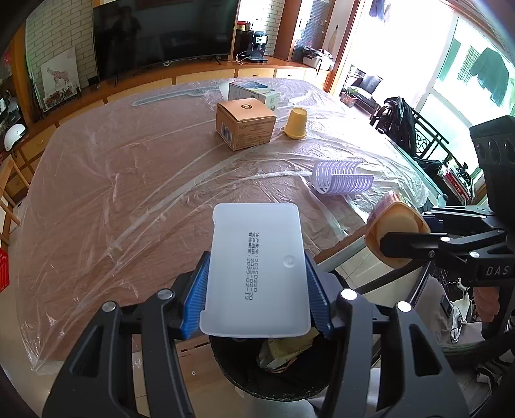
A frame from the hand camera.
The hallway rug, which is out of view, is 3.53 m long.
How wide should I open the fingers to get around the object seen at <257, 267>, in cm?
5.1
The plastic-covered table seen at <128, 179> is how far from the camera, in cm?
19.1
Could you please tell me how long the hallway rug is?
The hallway rug is 3.53 m long.
The brown cardboard box seen at <246, 123> vs the object seen at <257, 267>, which is nearer the lens?
object seen at <257, 267>
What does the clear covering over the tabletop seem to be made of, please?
Thin clear plastic
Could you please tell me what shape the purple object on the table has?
It is a coiled spiral, like a spring.
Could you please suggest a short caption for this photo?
Robot grippers at a covered table
